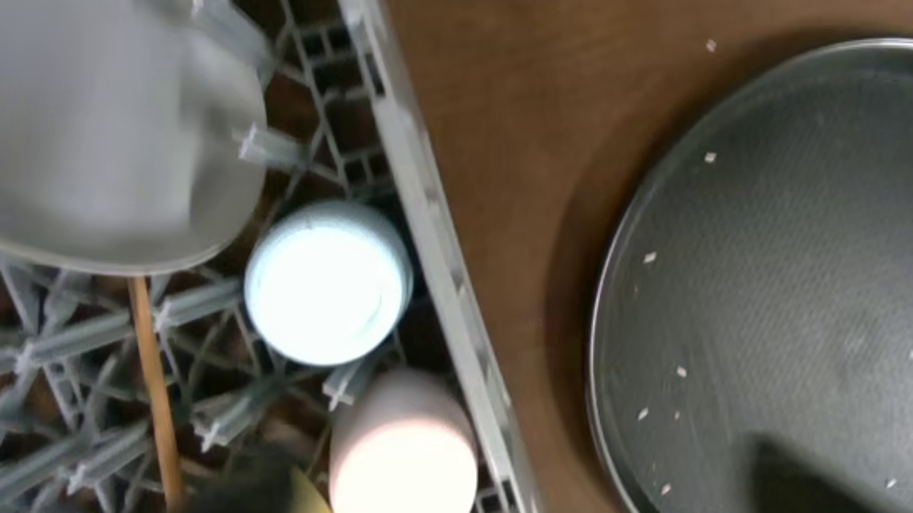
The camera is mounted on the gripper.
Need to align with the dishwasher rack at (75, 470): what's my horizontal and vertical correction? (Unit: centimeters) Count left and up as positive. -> 23.3, -14.2
